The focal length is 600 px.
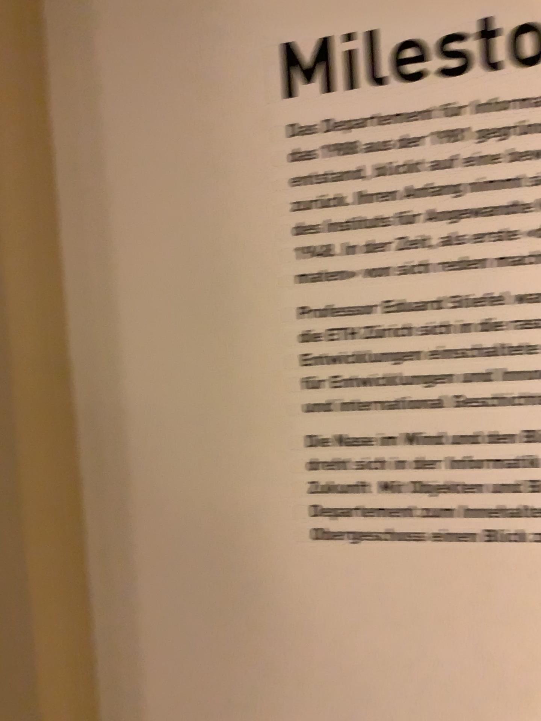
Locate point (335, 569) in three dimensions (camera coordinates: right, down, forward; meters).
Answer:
(0.09, 0.30, 0.84)

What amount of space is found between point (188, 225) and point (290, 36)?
0.93 feet

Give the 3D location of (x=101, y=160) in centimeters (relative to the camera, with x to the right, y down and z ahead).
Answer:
(-24, -28, 87)

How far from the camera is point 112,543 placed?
2.96 feet

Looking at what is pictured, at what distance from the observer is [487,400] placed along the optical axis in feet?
2.69

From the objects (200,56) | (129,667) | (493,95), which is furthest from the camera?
(129,667)

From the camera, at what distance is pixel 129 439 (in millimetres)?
890

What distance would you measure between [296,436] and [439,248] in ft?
1.05

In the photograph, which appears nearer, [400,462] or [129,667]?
[400,462]

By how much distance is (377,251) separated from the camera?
808 mm

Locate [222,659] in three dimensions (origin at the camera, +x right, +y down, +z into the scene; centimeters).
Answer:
(-7, 45, 88)

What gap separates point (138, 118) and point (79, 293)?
0.86 feet

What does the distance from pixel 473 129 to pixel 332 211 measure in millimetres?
204

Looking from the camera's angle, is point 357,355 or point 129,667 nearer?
point 357,355

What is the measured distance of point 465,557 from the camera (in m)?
0.80

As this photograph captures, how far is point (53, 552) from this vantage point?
826 mm

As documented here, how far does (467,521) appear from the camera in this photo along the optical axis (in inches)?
31.5

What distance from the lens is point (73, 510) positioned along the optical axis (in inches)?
34.8

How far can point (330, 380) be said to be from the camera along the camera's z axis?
0.83 metres

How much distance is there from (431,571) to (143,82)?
785 mm

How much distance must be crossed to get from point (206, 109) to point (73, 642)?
779 mm

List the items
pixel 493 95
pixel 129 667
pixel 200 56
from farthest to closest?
pixel 129 667 > pixel 200 56 > pixel 493 95

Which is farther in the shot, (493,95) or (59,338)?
(59,338)
